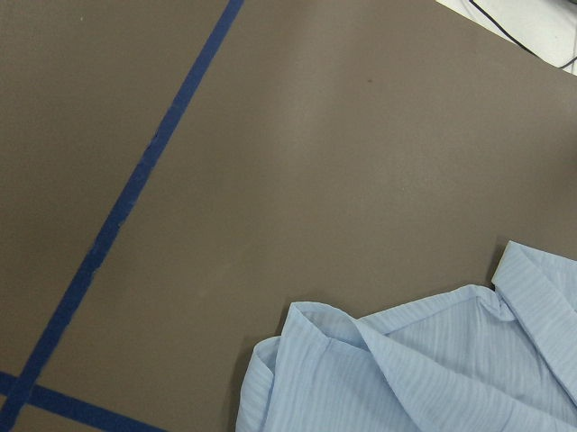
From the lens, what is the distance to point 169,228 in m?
0.259

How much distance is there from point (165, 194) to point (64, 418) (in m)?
0.134

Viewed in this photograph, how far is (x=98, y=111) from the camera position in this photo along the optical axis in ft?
0.879

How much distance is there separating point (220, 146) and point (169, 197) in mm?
50

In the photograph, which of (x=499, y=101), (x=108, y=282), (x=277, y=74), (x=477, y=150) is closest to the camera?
(x=108, y=282)

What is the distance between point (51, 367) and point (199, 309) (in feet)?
0.269

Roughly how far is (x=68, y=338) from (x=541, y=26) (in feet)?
2.203

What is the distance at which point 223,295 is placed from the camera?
256mm

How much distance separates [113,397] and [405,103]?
0.289 m

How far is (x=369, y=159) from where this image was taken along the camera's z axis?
31.3 cm

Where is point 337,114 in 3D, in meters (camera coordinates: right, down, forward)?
(0.037, -0.079, 0.317)

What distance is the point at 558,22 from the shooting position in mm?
589

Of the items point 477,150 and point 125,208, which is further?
point 477,150

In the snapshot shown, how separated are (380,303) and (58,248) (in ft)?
0.662

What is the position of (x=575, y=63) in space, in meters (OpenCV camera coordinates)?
(0.396, -0.214, 0.575)

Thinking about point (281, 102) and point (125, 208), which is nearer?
point (125, 208)

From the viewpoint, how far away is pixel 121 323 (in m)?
0.237

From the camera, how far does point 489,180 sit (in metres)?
0.338

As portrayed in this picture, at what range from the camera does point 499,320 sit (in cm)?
30.2

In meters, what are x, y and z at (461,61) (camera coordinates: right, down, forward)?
(0.151, -0.138, 0.367)

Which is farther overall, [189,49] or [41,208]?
[189,49]

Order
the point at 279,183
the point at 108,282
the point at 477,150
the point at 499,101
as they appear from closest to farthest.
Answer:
the point at 108,282 < the point at 279,183 < the point at 477,150 < the point at 499,101

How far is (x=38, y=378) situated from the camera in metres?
0.219
